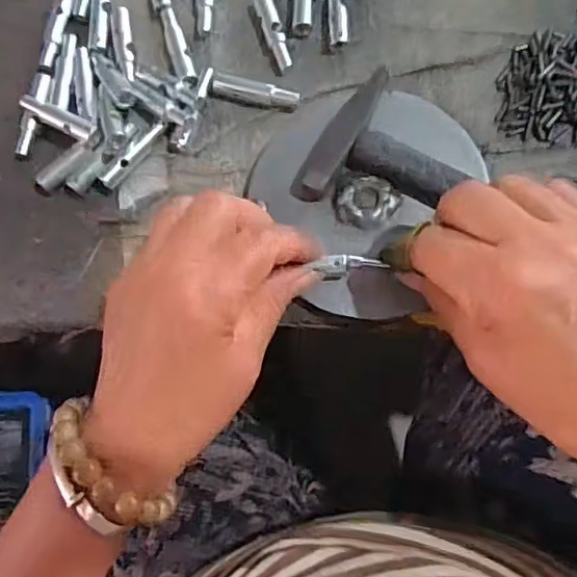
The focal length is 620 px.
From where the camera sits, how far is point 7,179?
0.373 metres

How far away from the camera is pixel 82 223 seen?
14.14 inches

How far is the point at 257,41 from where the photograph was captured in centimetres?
36.9

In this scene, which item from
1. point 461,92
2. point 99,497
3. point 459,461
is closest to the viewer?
point 99,497

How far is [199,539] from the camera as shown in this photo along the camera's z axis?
471 millimetres

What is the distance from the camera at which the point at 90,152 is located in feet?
1.167

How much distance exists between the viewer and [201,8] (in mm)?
373

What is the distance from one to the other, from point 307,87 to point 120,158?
0.115m

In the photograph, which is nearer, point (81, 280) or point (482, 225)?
point (482, 225)

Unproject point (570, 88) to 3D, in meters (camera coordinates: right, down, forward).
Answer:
(0.153, -0.108, 0.338)

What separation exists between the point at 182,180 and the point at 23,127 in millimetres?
101

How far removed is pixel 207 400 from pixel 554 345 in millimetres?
148

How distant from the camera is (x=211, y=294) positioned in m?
0.271

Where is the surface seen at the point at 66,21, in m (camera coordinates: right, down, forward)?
(-0.135, -0.162, 0.377)

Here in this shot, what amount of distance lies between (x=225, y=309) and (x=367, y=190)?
4.41 inches

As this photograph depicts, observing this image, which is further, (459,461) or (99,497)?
(459,461)

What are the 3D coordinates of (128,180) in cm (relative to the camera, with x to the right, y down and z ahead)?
(-9.3, -6.3, 36.1)

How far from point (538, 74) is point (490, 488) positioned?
291 mm

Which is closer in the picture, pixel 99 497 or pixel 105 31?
pixel 99 497

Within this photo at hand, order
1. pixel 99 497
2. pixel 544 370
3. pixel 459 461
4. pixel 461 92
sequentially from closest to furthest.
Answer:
pixel 544 370
pixel 99 497
pixel 461 92
pixel 459 461

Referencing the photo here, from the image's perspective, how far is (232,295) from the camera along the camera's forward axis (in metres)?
0.275

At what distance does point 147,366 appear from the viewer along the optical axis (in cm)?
27.9

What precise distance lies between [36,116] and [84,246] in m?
0.080
